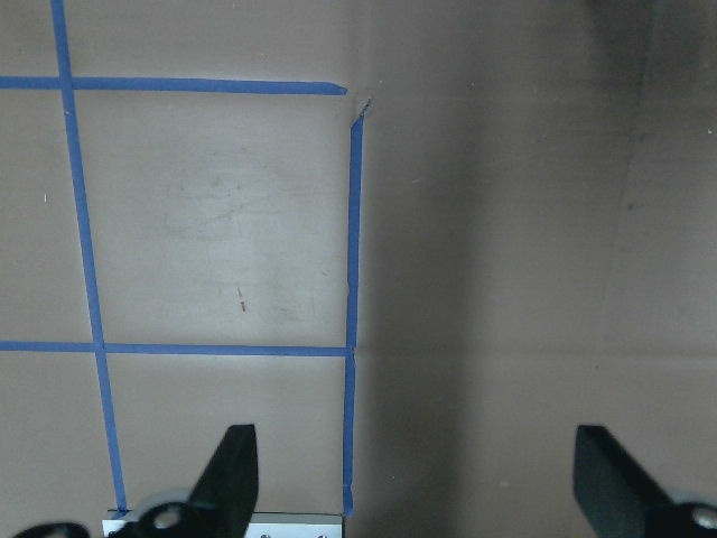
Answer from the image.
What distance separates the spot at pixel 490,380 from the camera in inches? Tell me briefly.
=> It's about 19.9 inches away.
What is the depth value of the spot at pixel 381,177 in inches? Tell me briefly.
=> 17.7 inches from the camera.
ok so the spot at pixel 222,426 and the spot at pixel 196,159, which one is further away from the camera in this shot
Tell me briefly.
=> the spot at pixel 222,426
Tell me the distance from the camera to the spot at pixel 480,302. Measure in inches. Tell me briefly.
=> About 19.0 inches from the camera.
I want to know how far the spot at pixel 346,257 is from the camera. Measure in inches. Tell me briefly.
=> The spot at pixel 346,257 sits about 18.5 inches away.
